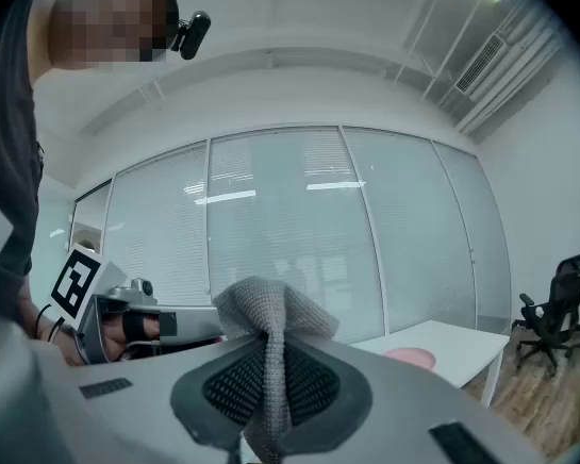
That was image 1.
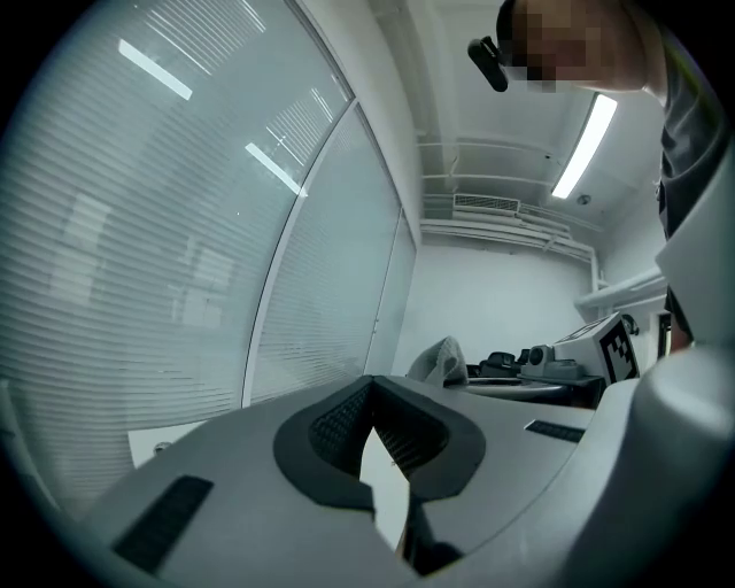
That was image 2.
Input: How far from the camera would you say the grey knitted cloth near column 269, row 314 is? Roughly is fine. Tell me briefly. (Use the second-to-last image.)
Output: The depth is 9 cm.
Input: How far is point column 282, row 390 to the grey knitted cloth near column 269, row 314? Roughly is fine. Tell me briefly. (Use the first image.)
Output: Straight line: 5 cm.
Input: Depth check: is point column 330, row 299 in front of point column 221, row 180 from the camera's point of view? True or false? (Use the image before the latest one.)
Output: True
